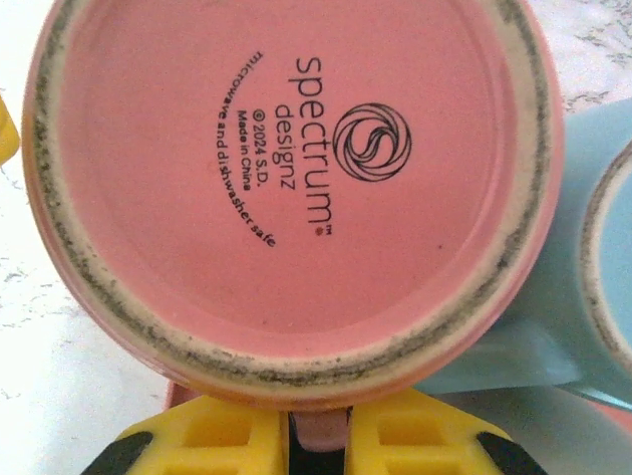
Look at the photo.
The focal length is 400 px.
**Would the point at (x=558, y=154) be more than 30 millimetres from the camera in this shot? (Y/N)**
Y

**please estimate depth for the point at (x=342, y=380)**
~56 millimetres

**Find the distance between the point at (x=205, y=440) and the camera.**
~69 millimetres

